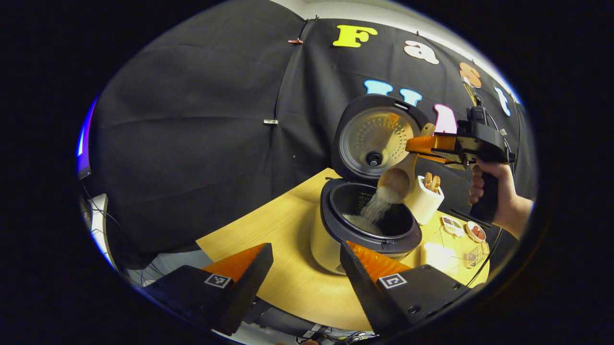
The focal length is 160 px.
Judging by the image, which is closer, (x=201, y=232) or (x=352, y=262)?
(x=352, y=262)

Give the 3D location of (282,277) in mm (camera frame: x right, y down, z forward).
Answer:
(-52, 228, 237)

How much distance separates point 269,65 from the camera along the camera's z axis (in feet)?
2.089

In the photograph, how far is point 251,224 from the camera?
0.361 meters

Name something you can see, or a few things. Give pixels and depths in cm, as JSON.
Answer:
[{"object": "counter", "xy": [287, 278], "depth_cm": 23.9}, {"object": "pot", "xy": [378, 215], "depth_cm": 37.9}]

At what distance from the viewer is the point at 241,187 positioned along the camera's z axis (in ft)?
2.806

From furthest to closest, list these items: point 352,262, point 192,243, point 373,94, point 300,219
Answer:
1. point 192,243
2. point 300,219
3. point 373,94
4. point 352,262

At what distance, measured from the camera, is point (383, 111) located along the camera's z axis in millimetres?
267

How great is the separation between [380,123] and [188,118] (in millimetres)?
667

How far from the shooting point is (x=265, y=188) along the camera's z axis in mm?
1029

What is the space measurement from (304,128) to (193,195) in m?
0.753

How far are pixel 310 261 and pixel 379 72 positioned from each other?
1.028 m

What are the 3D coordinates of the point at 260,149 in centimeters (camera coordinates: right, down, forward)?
(-29.3, -18.7, 89.4)

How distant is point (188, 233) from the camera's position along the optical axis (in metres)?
0.567

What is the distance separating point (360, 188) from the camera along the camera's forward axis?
15.11 inches

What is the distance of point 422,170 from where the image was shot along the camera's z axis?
0.662 metres

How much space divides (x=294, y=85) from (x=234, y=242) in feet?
3.292

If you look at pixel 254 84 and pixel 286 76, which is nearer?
pixel 254 84
